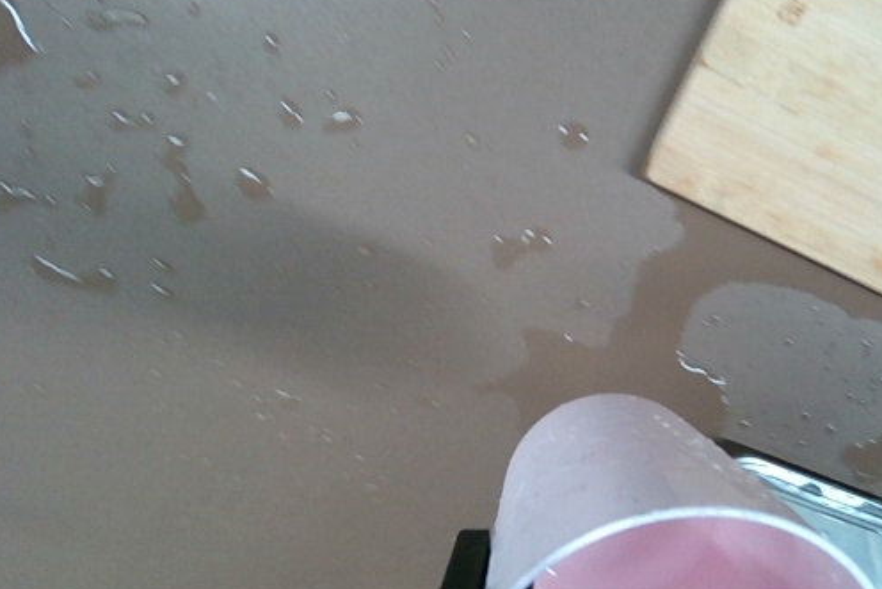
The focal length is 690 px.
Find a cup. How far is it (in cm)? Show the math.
Pixel: (628, 520)
Edge pixels: (490, 570), (862, 571)
Apparent size = sqrt((862 - 490)^2 + (571 - 570)^2) = 372 px
True size ≈ 7.2 cm
Distance from the camera = focal length * true size / apparent size = 690 * 7.2 / 372 = 13.4 cm
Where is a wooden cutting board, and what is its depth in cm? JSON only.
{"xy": [834, 123], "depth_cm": 31.2}
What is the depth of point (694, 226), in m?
0.337
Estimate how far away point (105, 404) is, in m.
0.356
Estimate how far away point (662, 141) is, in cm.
31.4
